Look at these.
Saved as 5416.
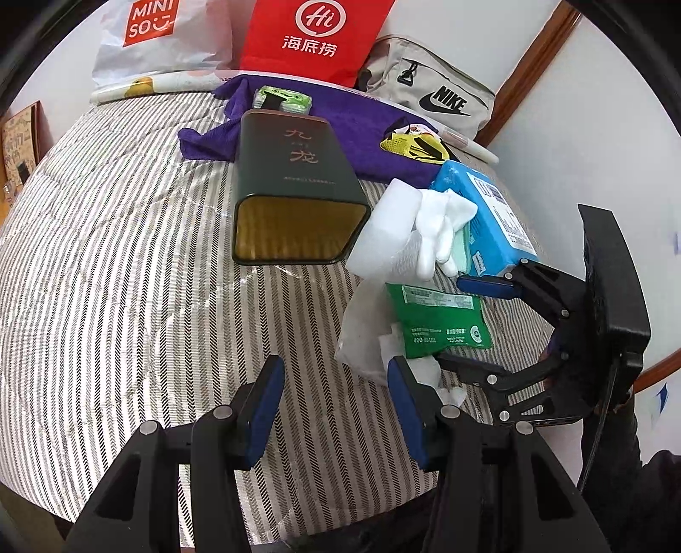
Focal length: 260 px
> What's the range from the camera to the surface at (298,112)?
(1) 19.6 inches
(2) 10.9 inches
(2) 10.9 inches
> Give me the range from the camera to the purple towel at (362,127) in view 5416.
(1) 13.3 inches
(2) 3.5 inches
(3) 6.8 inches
(1) 13.3 inches
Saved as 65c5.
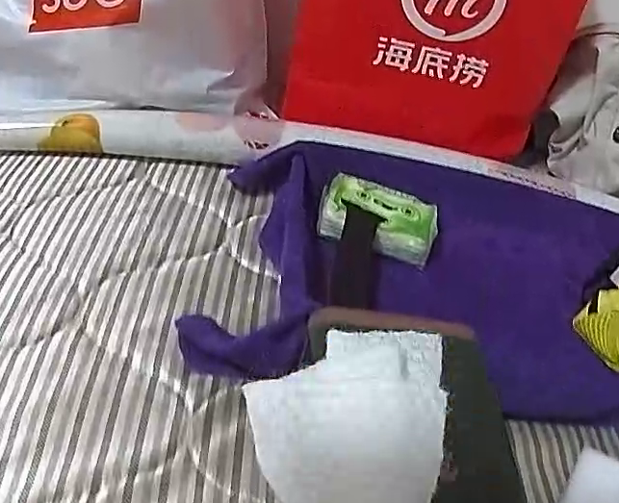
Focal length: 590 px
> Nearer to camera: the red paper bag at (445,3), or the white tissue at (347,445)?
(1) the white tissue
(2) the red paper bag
(1) the white tissue
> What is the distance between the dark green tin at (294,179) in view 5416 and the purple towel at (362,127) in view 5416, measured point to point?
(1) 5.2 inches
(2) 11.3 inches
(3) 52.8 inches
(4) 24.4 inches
(2) 11.3 inches
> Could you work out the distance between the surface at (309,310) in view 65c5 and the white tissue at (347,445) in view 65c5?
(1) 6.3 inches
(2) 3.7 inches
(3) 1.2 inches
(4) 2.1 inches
(1) 6.3 inches
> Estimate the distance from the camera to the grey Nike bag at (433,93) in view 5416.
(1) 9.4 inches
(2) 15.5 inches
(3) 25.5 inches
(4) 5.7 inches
(2) 15.5 inches
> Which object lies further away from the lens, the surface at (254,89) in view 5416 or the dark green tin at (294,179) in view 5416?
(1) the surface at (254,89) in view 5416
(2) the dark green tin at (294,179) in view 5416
(1) the surface at (254,89) in view 5416
